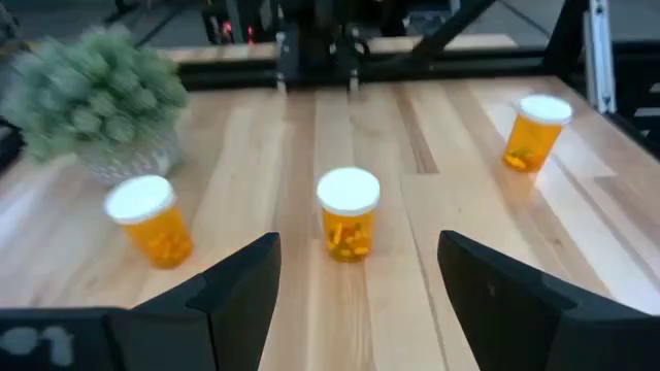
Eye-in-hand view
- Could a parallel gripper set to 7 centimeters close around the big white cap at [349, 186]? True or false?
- true
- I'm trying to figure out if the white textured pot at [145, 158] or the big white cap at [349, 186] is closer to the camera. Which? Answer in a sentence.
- Of the big white cap at [349, 186] and the white textured pot at [145, 158], the one nearer the lens is the big white cap.
